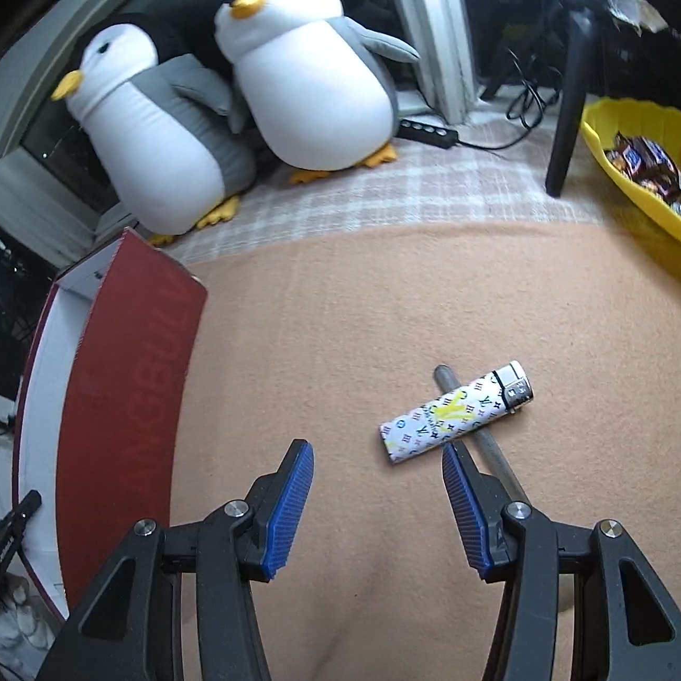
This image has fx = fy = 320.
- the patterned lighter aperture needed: 2.3 centimetres
